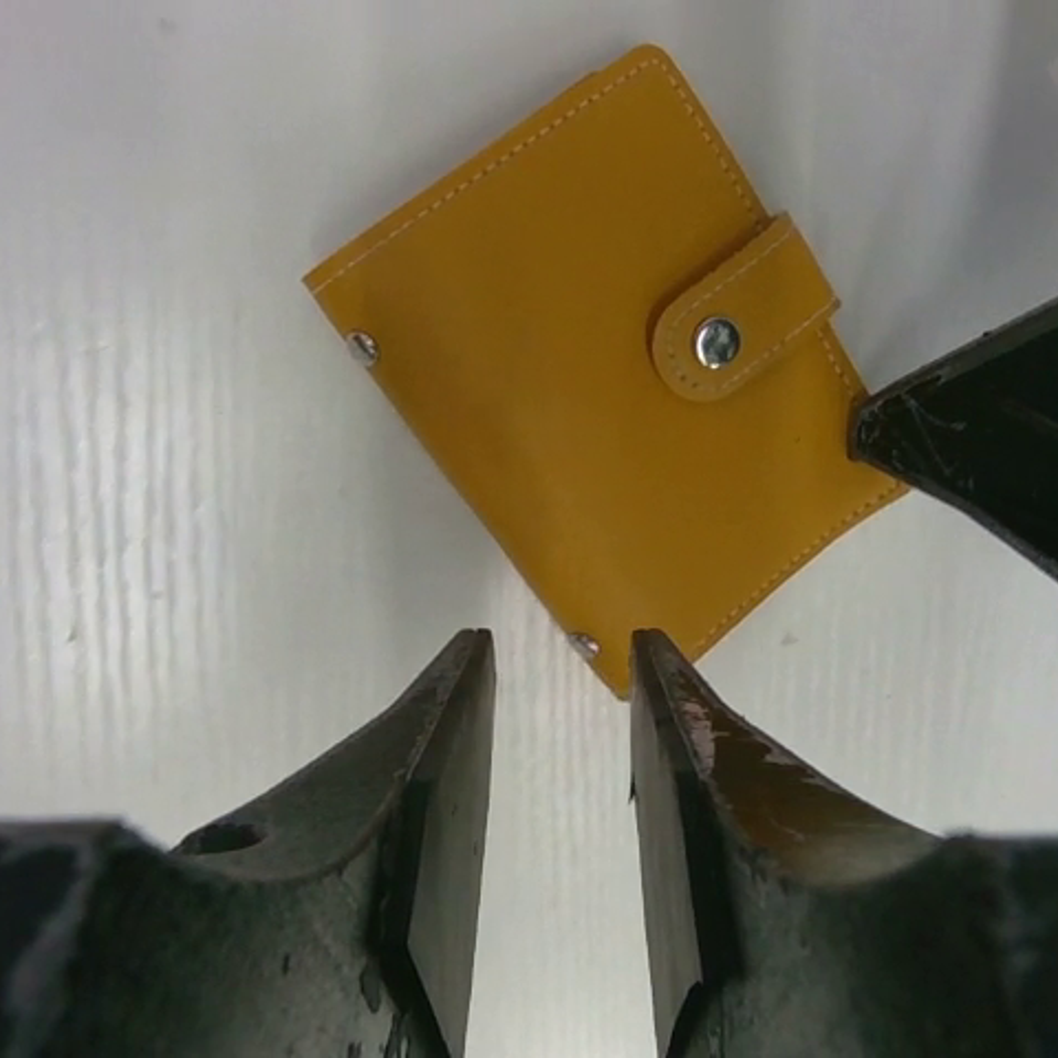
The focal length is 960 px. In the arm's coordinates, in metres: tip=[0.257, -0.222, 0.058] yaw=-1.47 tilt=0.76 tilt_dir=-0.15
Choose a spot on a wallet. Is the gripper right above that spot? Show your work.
Wallet: at (580, 307)
Where the gripper would land: (506, 586)
Gap right in the image: about 0.013 m
Gap up in the image: about 0.055 m
Image right, in the arm's axes = (cos(yaw), sin(yaw)) = (cos(-1.47), sin(-1.47)) = (0.101, -0.995)
Image up, in the arm's axes = (-sin(yaw), cos(yaw)) = (0.995, 0.101)
Move = gap right * image right + gap up * image up = 0.013 * (0.101, -0.995) + 0.055 * (0.995, 0.101) = (0.056, -0.007) m
New position = tip + move = (0.257, -0.222) + (0.056, -0.007) = (0.313, -0.229) m
Length of the move = sqrt(0.056^2 + (-0.007)^2) = 0.056 m
Lined up (within 0.02 m)? 0.056 >= 0.02, so no
